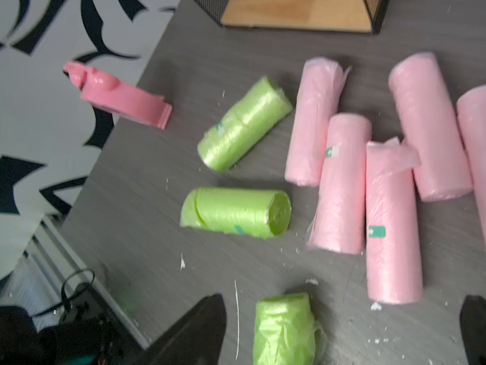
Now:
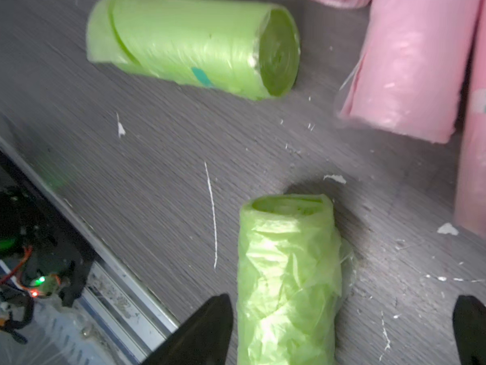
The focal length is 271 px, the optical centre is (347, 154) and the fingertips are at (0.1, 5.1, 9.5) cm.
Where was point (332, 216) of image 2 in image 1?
[308, 302]
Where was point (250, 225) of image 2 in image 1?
[261, 311]
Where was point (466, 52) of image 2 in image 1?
[362, 209]
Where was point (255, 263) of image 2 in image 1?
[263, 333]
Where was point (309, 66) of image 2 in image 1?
[296, 216]
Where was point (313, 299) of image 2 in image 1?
[296, 356]
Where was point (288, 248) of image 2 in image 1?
[281, 321]
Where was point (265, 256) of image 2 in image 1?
[269, 328]
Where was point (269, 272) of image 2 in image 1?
[271, 338]
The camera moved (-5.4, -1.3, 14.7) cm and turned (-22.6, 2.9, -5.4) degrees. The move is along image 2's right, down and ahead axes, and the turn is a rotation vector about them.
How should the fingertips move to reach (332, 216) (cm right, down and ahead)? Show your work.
Same point in image 1: (308, 302)
Lens distortion: small
With the camera's turn undone = (308, 302) rotated by (22.6, -2.9, 5.4) degrees = (292, 179)
Shift in x = 292 - 332 = -40 px
Pixels from centre = 292 - 347 = -55 px
Depth = (focal length * move right - pixels from centre * move ahead) / shift = (271 * (-5.4) - (-55) * 14.7) / (-40) = (-1463.4 - (-808.5)) / (-40) = -654.9 / (-40) = 16.4 cm
Right of the camera ~ -0.9 cm
Down from the camera ~ 3.5 cm
Offset = (right, down, depth) - fingertips = (-0.9, 3.5, 16.4) - (0.1, 5.1, 9.5) = (-1.0, -1.6, 6.9) cm
Between the fingers? no
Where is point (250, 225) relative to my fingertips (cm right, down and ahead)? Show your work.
Same point in image 1: (261, 311)
Lens distortion: small, but non-square pixels can throw off triangulation
Depth ~ 14.6 cm
Right of the camera ~ -5.2 cm
Down from the camera ~ 3.6 cm
Offset = (right, down, depth) - fingertips = (-5.2, 3.6, 14.6) - (0.1, 5.1, 9.5) = (-5.3, -1.5, 5.1) cm
Between the fingers? no
